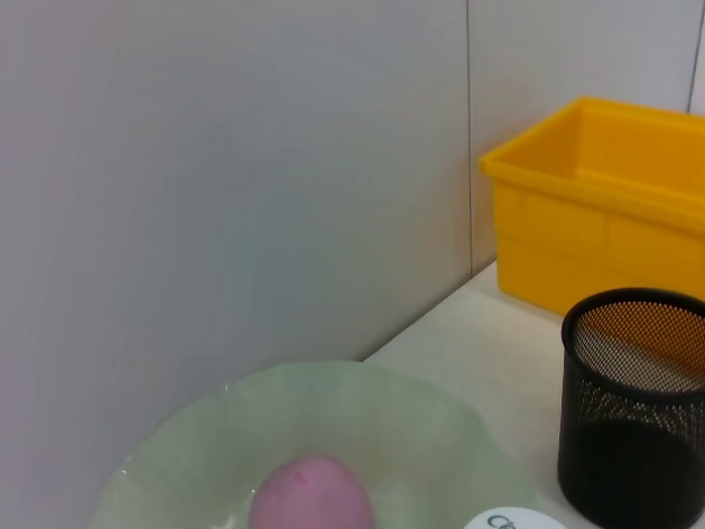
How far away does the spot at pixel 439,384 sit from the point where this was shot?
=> approximately 0.472 m
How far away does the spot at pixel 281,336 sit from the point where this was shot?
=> approximately 0.440 m
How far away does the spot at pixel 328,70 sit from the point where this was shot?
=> approximately 0.397 m
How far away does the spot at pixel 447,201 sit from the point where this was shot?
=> approximately 0.523 m
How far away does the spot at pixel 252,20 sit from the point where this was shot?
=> approximately 0.351 m
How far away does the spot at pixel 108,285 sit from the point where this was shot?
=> approximately 0.339 m
